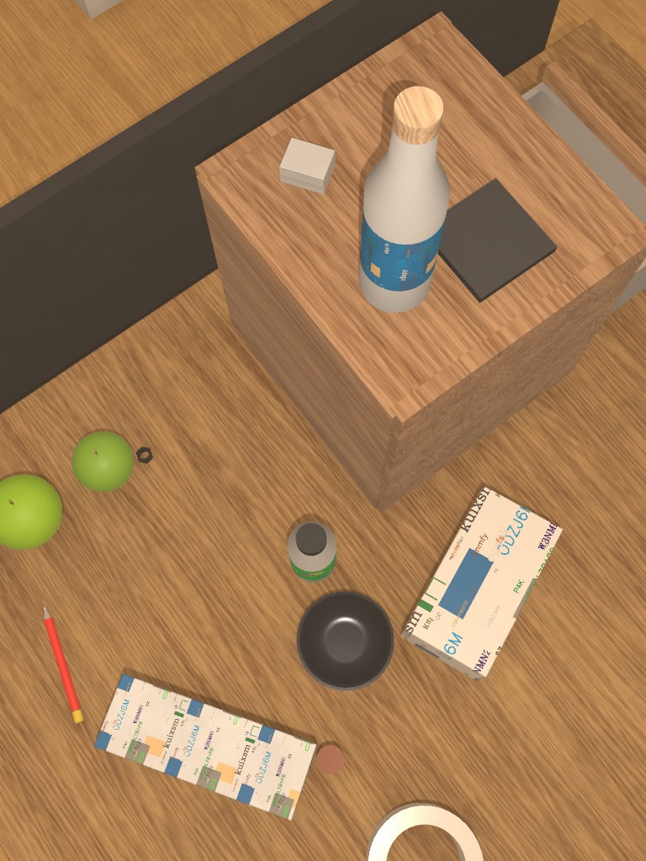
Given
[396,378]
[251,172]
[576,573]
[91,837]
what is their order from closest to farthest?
1. [396,378]
2. [251,172]
3. [91,837]
4. [576,573]

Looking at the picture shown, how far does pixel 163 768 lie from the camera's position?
0.93 meters

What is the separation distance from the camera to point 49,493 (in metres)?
1.02

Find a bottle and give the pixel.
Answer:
(312, 551)

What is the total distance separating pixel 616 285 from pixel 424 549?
0.35 meters

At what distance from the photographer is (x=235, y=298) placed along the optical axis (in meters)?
1.02

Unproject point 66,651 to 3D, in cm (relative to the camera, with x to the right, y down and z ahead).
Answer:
(-27.1, 23.3, 102.8)

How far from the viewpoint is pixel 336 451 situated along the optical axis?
1.06m

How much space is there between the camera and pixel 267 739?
93.3 centimetres

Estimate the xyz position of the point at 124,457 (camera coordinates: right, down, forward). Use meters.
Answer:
(-0.213, 0.029, 1.040)

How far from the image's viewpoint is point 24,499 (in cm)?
100.4

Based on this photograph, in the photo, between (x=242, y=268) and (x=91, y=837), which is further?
(x=91, y=837)

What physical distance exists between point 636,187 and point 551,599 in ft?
1.49

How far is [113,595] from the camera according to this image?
3.429ft

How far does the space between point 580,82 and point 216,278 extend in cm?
53.1

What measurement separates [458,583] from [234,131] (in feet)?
1.79

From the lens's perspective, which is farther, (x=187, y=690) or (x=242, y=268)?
(x=187, y=690)

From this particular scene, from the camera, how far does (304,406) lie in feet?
3.48

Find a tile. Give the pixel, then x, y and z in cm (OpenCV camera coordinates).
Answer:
(491, 240), at (14.0, -15.8, 81.0)
